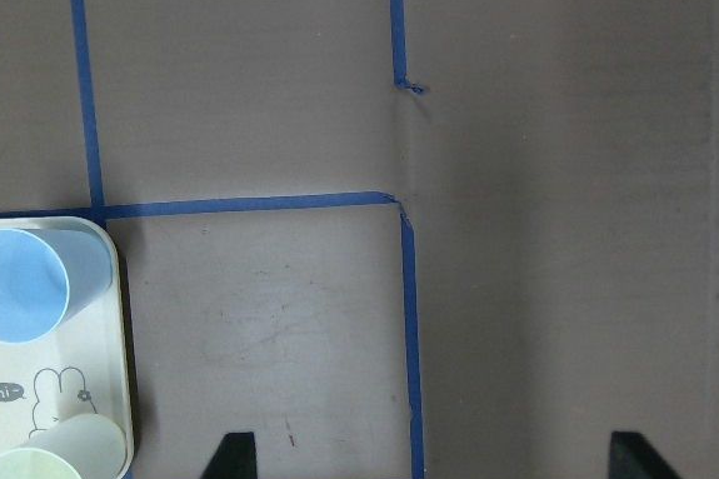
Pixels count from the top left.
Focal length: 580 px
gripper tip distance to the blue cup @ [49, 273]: 0.41 metres.
